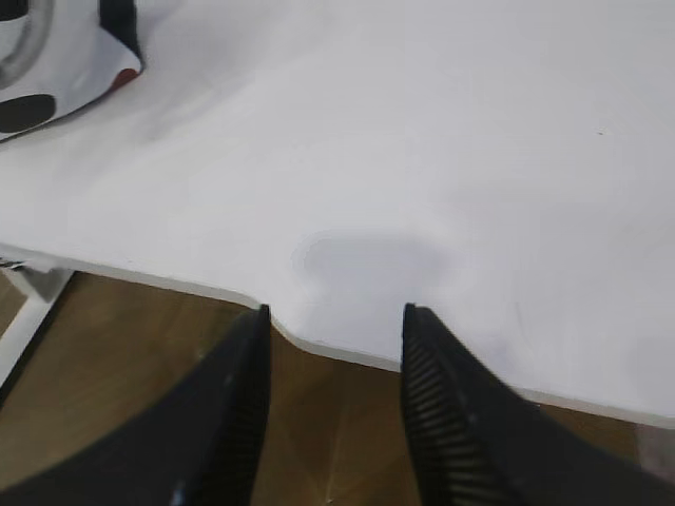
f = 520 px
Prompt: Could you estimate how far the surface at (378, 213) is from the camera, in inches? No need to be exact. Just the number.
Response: 16

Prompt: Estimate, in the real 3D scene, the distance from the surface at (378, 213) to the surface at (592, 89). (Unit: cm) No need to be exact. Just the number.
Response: 26

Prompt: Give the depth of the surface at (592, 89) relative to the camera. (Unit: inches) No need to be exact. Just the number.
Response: 19

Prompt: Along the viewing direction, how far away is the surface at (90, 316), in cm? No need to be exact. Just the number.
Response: 125

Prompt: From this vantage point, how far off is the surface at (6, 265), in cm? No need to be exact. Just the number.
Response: 39

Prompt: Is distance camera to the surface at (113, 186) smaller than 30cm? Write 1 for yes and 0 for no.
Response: 0

